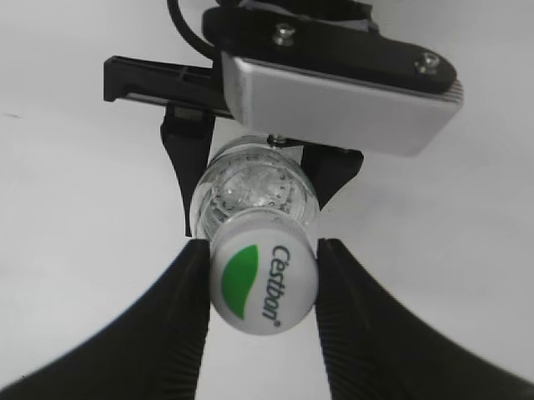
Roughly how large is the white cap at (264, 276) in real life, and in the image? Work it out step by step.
True size ~ 3.5 cm
Opposite edges: (264, 208), (264, 334)
Size in the image = 334 - 208 = 126 px
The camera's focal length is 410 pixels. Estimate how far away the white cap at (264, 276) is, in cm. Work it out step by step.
Distance = focal length * true size / size in the image = 410 * 3.5 / 126 = 11.4 cm
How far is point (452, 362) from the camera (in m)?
0.064
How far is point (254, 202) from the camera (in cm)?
17.5
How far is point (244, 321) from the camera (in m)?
0.113
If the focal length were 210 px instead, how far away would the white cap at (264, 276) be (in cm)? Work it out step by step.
Distance = focal length * true size / size in the image = 210 * 3.5 / 126 = 5.8 cm
